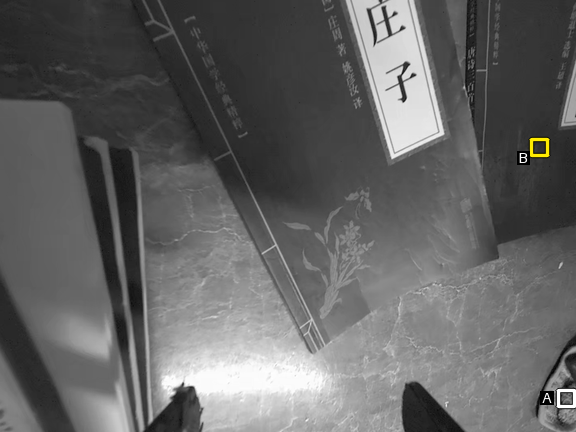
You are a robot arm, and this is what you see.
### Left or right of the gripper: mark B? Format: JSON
{"result": "right"}

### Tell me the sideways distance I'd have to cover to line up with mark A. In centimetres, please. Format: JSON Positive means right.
{"right_cm": 31.3}

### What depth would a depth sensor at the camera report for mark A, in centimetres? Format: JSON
{"result_cm": 32.3}

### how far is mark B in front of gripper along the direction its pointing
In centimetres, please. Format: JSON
{"result_cm": 16.4}

